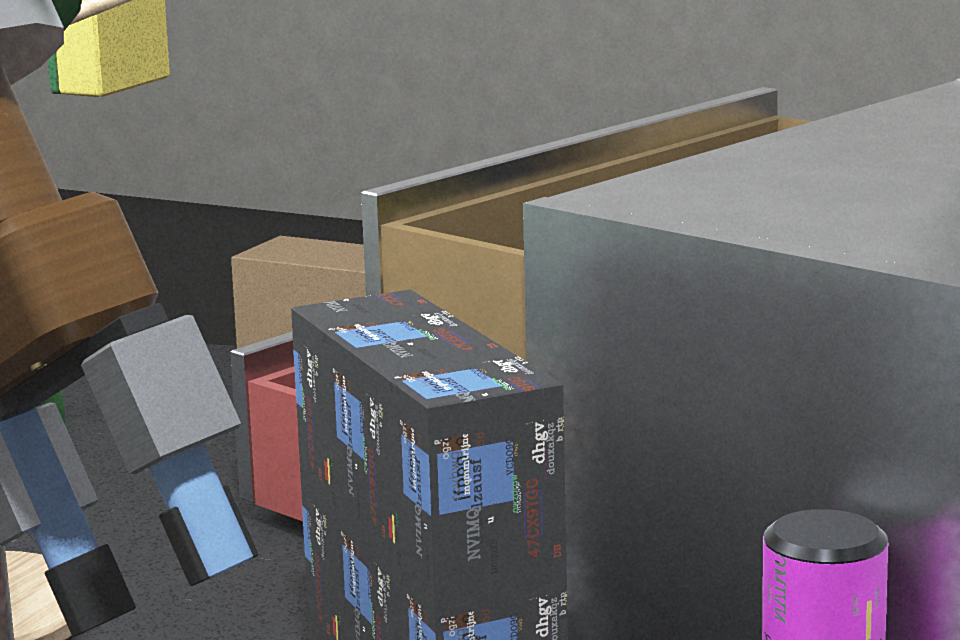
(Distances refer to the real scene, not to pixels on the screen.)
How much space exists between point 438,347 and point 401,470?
0.065 meters

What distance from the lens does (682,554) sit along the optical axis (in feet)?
3.350

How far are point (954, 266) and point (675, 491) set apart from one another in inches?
7.18

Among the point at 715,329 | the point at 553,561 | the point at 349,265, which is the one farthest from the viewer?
the point at 349,265

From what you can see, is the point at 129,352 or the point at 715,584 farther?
the point at 715,584

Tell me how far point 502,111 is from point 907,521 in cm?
403.6

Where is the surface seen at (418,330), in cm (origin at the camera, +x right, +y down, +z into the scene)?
(-2.7, 0.5, 95.6)

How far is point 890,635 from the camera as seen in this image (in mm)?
946

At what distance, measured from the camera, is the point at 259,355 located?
4.157 feet

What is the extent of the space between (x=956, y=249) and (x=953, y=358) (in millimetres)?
68

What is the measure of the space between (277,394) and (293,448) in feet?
0.108

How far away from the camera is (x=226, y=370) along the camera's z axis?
158.9 cm

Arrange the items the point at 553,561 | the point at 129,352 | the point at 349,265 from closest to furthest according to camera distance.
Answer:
the point at 129,352 → the point at 553,561 → the point at 349,265

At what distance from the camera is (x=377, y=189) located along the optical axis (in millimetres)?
1157

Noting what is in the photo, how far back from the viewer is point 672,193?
3.453 ft

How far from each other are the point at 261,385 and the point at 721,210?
0.352 meters

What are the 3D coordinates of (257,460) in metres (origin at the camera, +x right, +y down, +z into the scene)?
(-0.132, 0.084, 1.275)

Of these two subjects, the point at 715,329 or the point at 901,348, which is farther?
the point at 715,329

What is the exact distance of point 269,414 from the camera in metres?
1.257

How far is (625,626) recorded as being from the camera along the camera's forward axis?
1.058 m

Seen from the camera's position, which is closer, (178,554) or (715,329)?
(178,554)

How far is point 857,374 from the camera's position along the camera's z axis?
92.6 cm

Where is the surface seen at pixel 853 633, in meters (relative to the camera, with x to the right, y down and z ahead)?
(0.158, 0.133, 0.908)
